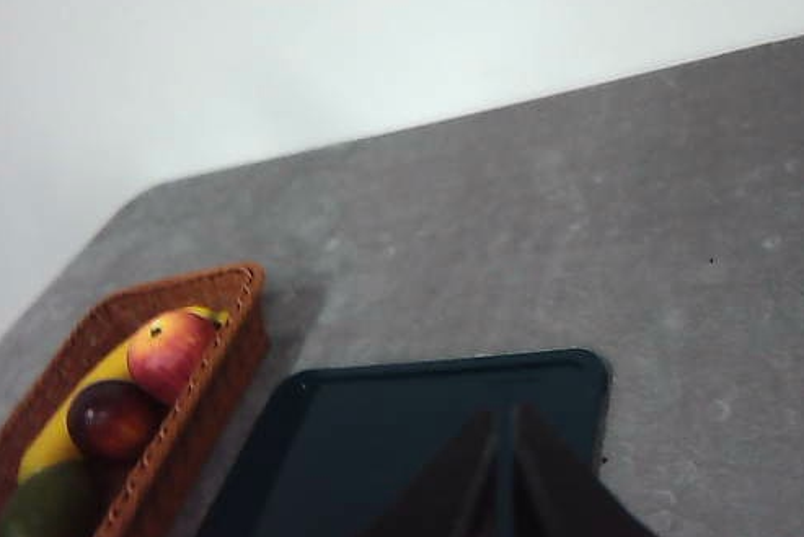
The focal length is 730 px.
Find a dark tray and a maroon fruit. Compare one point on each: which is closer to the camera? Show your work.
Dark tray: at (398, 459), depth ~ 48.0 cm
Maroon fruit: at (118, 420), depth ~ 54.0 cm
Comparison: 48.0 < 54.0
Closer: dark tray
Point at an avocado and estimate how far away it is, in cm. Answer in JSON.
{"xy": [41, 521], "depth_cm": 48.3}
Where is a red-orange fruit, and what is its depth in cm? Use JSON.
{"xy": [172, 355], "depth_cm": 55.2}
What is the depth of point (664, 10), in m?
0.713
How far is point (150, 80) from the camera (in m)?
0.909
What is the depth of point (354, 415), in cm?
52.6
